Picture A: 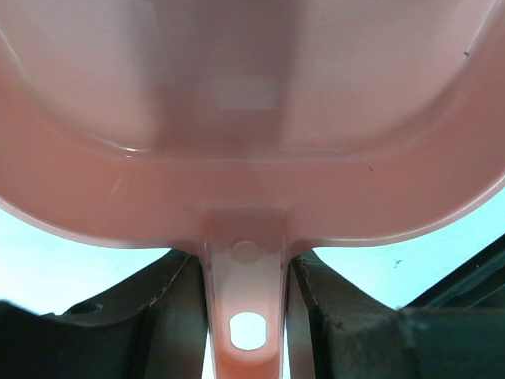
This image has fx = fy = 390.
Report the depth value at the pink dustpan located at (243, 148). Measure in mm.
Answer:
126
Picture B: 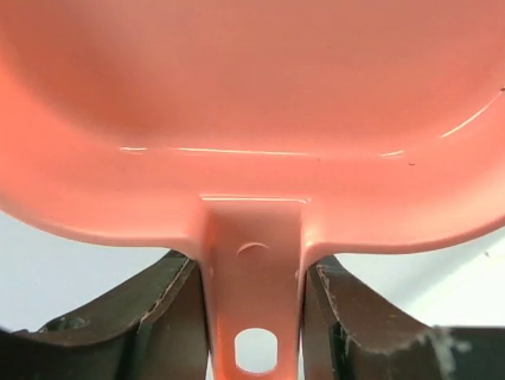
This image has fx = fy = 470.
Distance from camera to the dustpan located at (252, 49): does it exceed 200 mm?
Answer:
No.
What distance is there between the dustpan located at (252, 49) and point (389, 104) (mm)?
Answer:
36
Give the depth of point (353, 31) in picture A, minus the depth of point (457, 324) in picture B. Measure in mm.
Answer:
-494
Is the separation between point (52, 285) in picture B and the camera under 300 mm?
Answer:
No.
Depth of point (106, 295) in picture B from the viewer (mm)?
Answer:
91
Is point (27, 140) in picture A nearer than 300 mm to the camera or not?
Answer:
Yes.
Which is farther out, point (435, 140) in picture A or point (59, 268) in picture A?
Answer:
point (59, 268) in picture A
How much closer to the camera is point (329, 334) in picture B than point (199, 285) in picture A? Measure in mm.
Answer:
44
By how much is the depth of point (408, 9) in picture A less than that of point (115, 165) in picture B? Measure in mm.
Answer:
29
